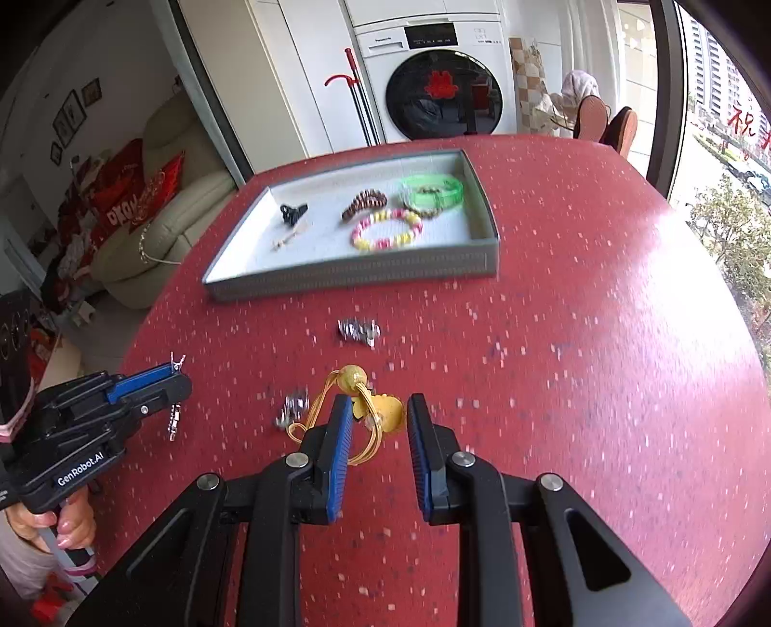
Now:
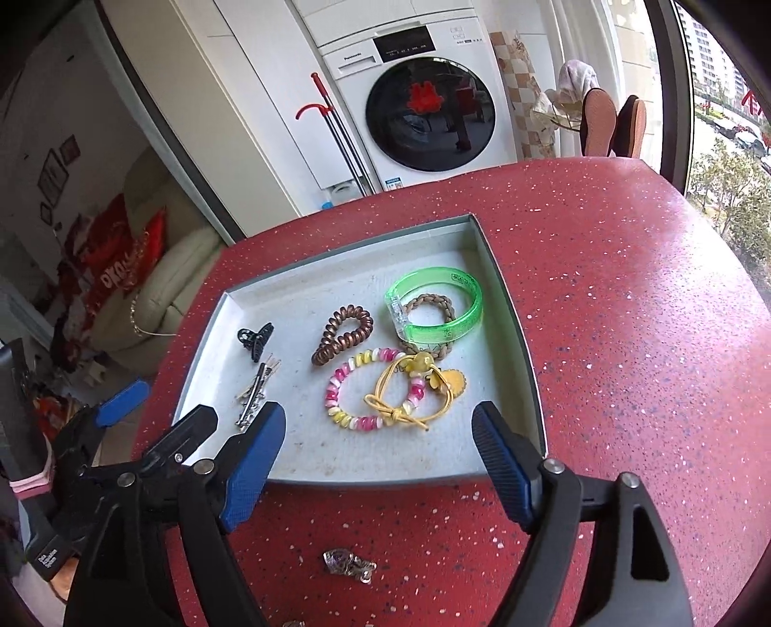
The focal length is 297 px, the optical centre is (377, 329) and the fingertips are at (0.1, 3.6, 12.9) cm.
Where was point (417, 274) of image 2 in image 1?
[420, 178]
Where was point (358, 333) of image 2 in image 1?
[377, 202]
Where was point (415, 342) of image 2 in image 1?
[416, 206]
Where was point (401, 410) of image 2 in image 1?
[406, 234]
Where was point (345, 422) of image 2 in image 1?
[366, 245]
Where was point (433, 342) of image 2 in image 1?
[428, 208]
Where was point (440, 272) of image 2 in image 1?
[436, 179]
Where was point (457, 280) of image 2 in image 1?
[447, 183]
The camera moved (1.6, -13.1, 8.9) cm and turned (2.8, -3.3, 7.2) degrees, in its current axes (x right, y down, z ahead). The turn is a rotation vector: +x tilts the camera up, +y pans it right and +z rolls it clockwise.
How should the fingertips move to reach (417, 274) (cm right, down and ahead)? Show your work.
In image 1: (420, 178)
Lens distortion: too large to triangulate
Depth by eye: about 24.4 cm
Right of the camera = (x - centre x) * depth / focal length = (417 - 377) * 24.4 / 297 = 3.3 cm
Down from the camera = (y - centre y) * depth / focal length = (274 - 329) * 24.4 / 297 = -4.5 cm
Offset = (right, down, depth) - fingertips = (3.3, -4.5, 24.4) - (0.1, 3.6, 12.9) = (3.2, -8.1, 11.5) cm
Between the fingers? no
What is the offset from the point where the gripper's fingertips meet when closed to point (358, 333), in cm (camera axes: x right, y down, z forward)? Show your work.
In image 1: (377, 202)
Lens distortion: too large to triangulate
Depth by eye: about 23.2 cm
Right of the camera = (x - centre x) * depth / focal length = (358 - 377) * 23.2 / 297 = -1.5 cm
Down from the camera = (y - centre y) * depth / focal length = (333 - 329) * 23.2 / 297 = 0.3 cm
Offset = (right, down, depth) - fingertips = (-1.5, 0.3, 23.2) - (0.1, 3.6, 12.9) = (-1.6, -3.3, 10.3) cm
Between the fingers? no
